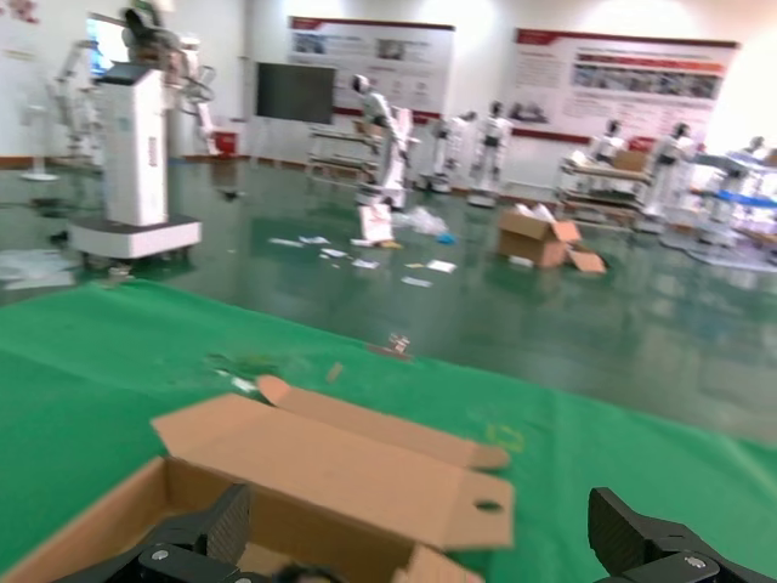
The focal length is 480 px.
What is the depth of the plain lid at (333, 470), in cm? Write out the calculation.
Actual size ≈ 32.4 cm
Opposite edges: (166, 416), (512, 528)
Size in the image = √((512 − 166)² + (528 − 416)²) = 364 px
Depth = focal length × actual size / size in the image = 480 × 32.4 / 364 = 42.7 cm
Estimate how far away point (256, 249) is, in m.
3.60
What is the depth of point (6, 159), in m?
5.03
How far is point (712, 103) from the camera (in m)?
5.26
